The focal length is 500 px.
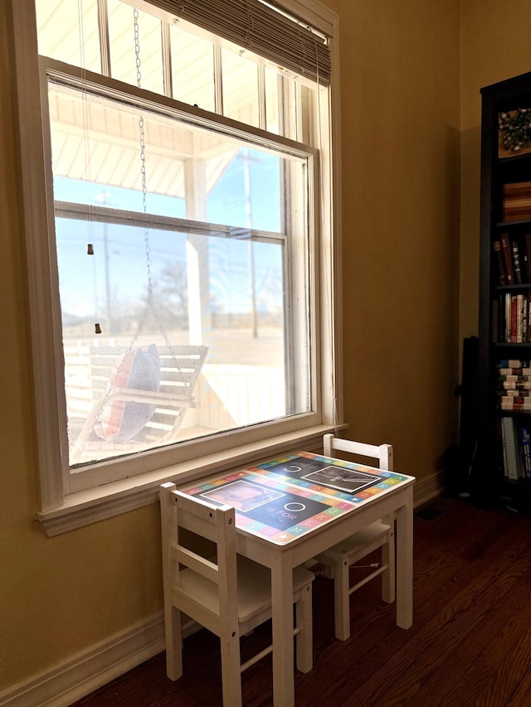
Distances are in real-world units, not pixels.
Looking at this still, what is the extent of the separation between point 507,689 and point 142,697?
1.14 m

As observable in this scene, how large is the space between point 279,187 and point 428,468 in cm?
197

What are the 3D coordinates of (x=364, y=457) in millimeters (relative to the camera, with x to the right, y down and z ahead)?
(531, 560, 2699)

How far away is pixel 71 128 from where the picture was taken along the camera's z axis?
1673 millimetres

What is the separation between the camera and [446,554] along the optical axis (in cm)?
244

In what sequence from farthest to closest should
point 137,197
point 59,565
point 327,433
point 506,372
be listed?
1. point 506,372
2. point 327,433
3. point 137,197
4. point 59,565

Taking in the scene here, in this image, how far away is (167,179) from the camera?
201 centimetres

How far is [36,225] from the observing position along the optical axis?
1.43 m

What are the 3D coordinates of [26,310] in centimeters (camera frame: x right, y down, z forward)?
(-68, -12, 144)

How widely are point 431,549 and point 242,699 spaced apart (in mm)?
1302

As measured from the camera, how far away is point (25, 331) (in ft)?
4.73

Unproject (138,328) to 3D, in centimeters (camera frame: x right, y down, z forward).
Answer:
(-51, -10, 205)

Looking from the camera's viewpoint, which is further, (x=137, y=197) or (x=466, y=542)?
(x=466, y=542)

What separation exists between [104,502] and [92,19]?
1568mm

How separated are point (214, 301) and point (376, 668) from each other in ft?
5.09

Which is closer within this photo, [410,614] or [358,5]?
[410,614]

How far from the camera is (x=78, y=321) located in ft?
5.81

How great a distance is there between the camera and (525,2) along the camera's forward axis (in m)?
2.99

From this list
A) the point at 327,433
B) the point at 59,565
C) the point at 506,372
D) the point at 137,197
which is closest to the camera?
the point at 59,565

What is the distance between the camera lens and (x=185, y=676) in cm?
166

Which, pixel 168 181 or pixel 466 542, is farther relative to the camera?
pixel 466 542

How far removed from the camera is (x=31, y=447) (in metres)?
1.47

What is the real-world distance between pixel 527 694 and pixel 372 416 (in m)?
1.40
